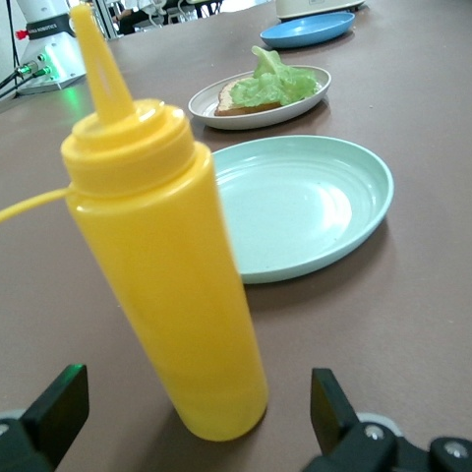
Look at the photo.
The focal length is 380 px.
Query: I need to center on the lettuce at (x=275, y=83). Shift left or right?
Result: Right.
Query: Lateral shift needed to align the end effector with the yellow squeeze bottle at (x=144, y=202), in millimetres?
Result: Left 11 millimetres.
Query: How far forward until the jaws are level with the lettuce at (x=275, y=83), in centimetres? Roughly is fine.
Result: Roughly 35 centimetres.
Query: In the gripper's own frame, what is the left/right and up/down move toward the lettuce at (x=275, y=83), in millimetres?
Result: Right 74 millimetres, up 218 millimetres.
